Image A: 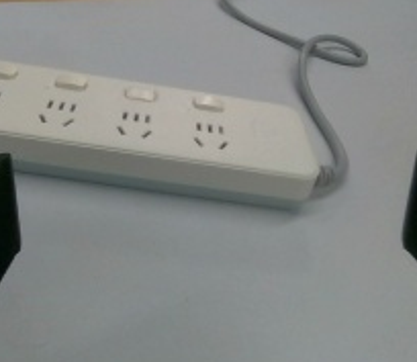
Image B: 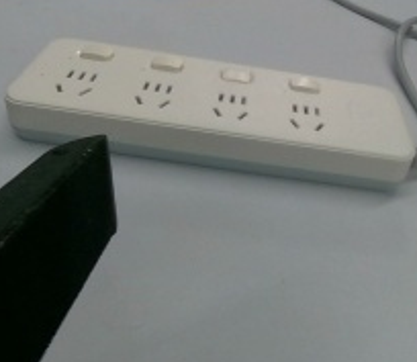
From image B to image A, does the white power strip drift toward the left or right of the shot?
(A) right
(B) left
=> B
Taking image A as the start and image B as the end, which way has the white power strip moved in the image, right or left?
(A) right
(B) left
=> A
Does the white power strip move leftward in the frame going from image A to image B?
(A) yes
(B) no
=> B
